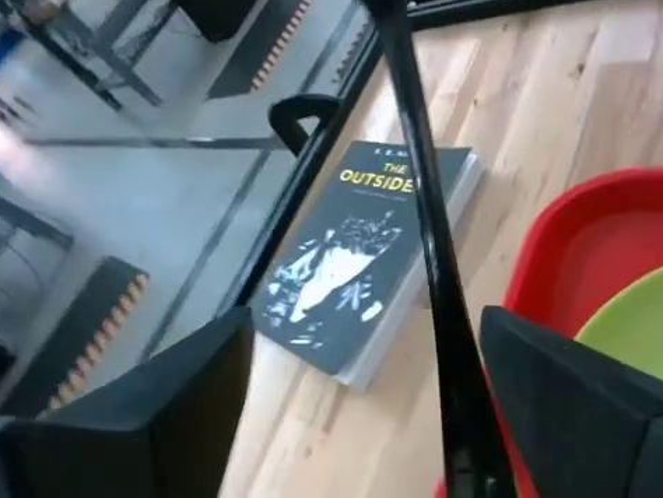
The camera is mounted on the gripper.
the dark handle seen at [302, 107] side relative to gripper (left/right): Left
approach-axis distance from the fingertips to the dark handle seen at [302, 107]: 43.6 cm
